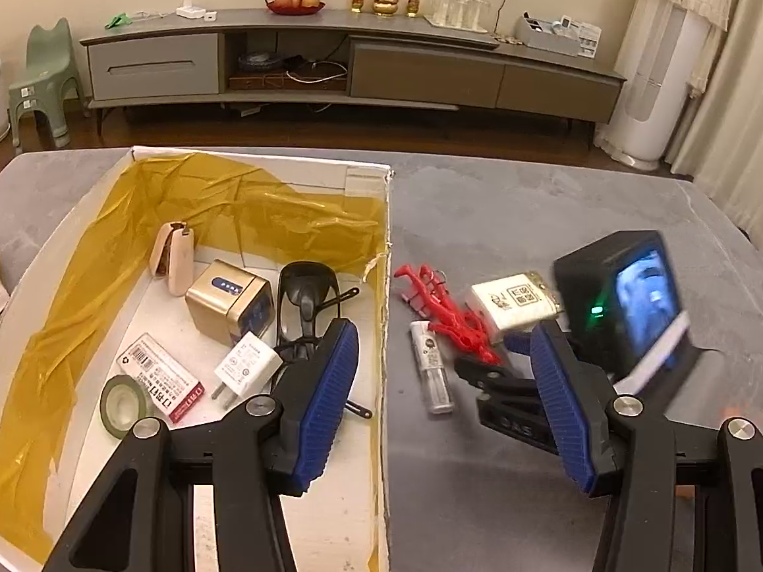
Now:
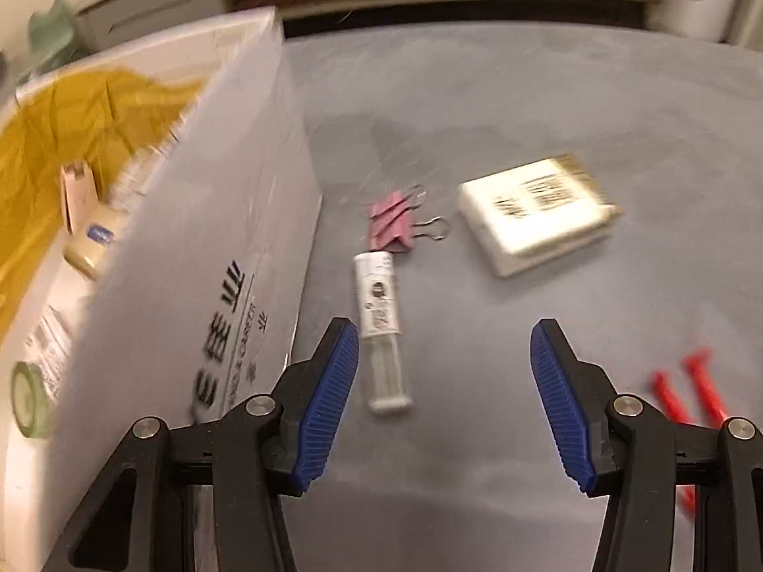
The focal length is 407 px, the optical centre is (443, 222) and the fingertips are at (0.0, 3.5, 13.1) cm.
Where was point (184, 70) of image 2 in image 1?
[314, 186]
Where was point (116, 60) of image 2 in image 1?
[255, 159]
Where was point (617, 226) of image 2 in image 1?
[563, 318]
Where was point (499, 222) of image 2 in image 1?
[493, 311]
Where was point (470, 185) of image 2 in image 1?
[475, 287]
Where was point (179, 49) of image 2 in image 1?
[313, 169]
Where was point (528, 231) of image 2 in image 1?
[510, 317]
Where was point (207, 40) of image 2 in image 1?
[340, 170]
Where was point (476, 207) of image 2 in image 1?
[479, 301]
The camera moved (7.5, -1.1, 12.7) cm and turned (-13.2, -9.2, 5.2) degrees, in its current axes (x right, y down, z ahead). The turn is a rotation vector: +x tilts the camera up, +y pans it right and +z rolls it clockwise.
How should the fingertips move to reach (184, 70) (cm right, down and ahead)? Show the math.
Same point in image 1: (314, 186)
Lens distortion: too large to triangulate
Estimated depth ≈ 16.1 cm
Right of the camera ≈ -12.9 cm
Down from the camera ≈ -7.5 cm
Offset = (right, down, depth) - fingertips = (-12.9, -7.5, 16.1) - (0.0, 3.5, 13.1) = (-12.9, -11.0, 3.0) cm
Would closing now pinch that exact spot? no
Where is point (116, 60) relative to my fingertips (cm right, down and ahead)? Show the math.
Same point in image 1: (255, 159)
Lens distortion: too large to triangulate
Estimated depth ≈ 14.9 cm
Right of the camera ≈ -17.3 cm
Down from the camera ≈ -8.5 cm
Offset = (right, down, depth) - fingertips = (-17.3, -8.5, 14.9) - (0.0, 3.5, 13.1) = (-17.3, -12.0, 1.8) cm
Would closing now pinch that exact spot? no
